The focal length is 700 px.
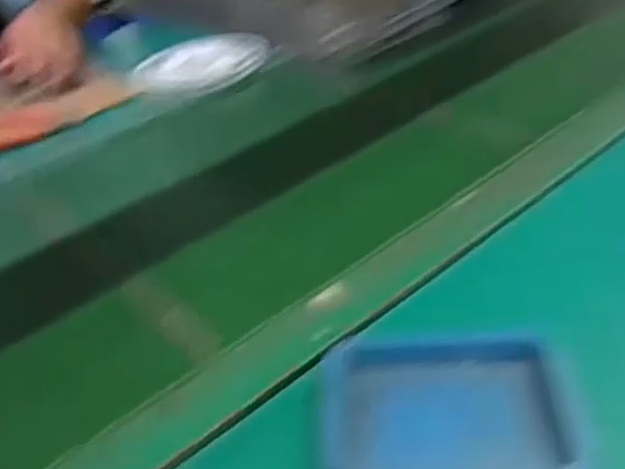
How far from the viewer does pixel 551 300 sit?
532 mm

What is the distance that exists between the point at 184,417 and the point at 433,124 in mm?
451

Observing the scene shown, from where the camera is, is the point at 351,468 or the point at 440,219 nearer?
the point at 351,468

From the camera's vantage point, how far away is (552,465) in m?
0.406

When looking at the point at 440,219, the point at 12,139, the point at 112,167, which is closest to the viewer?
the point at 440,219

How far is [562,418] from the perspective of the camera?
421mm

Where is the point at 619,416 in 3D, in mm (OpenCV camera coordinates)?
(216, 127, 494)

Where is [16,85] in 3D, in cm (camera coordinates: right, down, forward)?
(-38.7, -19.4, 91.4)

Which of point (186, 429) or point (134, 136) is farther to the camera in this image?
point (134, 136)

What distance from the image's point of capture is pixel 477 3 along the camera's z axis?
3.554 feet

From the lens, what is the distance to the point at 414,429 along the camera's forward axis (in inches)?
16.61

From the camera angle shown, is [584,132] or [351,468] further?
[584,132]

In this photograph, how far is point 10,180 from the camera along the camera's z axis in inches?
33.66

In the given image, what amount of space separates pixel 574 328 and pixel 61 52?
81.6 centimetres

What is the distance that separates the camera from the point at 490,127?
785 millimetres

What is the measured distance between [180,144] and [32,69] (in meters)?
0.219

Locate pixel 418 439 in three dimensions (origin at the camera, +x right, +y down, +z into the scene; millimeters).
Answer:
(63, 122, 419)

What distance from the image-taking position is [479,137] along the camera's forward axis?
2.564 feet

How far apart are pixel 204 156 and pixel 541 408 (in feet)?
2.341

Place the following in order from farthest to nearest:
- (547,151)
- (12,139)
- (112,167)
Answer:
(112,167), (12,139), (547,151)

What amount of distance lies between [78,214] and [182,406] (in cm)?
51.3

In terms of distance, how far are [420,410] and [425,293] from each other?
0.130 metres

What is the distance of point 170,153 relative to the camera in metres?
1.011
